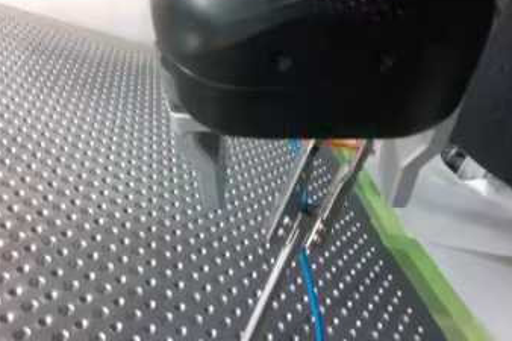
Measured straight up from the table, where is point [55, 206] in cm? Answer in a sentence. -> It's 0.0 centimeters up.
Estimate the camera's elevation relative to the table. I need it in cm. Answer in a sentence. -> It's 23.0 centimeters up.
